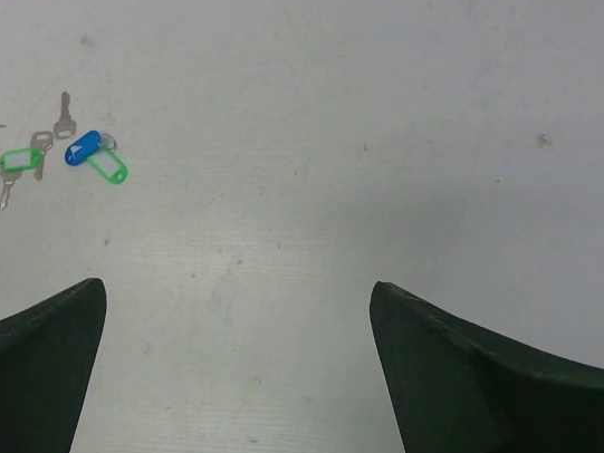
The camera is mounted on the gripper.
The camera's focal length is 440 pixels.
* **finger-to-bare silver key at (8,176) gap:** 39.8 centimetres
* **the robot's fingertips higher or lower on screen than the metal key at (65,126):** lower
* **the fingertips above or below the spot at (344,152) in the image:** below
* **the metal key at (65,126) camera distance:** 45.1 centimetres
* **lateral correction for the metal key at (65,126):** left
